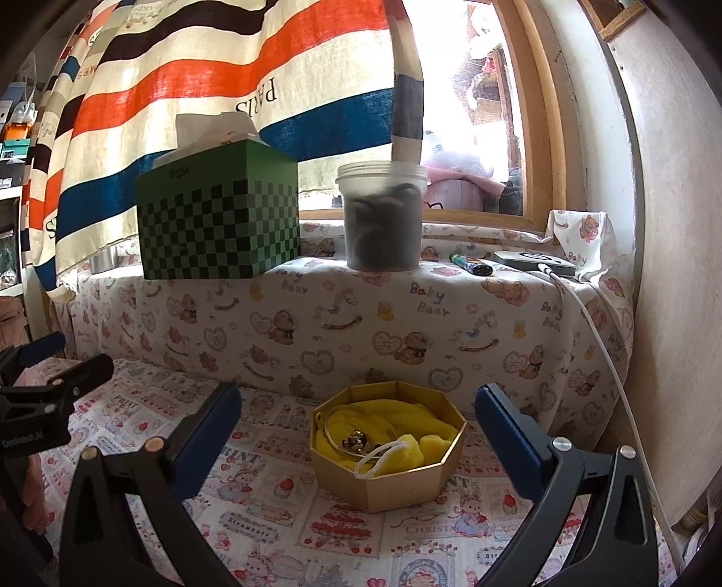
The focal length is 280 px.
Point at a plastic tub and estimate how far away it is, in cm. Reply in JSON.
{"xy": [382, 194], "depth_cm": 24.0}
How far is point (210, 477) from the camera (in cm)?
17.2
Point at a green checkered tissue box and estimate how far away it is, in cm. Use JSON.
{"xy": [216, 212], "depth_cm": 22.7}
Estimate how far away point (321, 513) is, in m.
0.154
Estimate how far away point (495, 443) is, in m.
0.081
